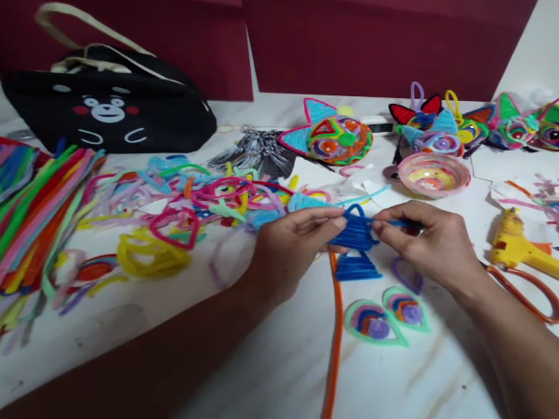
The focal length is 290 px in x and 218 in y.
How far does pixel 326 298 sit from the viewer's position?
1.077 feet

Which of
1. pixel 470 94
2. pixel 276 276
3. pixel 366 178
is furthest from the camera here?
pixel 470 94

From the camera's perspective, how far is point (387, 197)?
425mm

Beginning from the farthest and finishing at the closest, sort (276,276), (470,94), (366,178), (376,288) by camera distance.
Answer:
(470,94), (366,178), (376,288), (276,276)

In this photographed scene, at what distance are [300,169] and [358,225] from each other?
224 millimetres

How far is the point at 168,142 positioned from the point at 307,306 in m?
0.440

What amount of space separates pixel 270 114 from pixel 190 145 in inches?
7.14

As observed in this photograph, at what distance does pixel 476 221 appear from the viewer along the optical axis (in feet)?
1.199

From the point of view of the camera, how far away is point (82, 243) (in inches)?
17.38

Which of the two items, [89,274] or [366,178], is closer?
[89,274]

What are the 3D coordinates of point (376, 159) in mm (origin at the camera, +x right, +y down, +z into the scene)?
(173, -119, 510)

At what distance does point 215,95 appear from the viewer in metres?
0.592

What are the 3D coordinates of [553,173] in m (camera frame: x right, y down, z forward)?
(0.475, -0.072, 0.400)

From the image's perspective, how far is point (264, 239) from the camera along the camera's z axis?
11.55 inches

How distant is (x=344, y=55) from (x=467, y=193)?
16.65 inches

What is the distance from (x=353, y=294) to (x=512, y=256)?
0.192 meters

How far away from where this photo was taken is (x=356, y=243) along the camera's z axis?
307 mm

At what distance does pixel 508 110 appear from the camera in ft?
1.450

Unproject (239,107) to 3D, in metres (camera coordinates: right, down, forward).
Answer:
(-0.086, -0.289, 0.646)

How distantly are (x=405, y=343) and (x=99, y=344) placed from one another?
0.870 feet

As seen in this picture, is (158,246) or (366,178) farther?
(366,178)

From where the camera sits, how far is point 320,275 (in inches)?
13.82
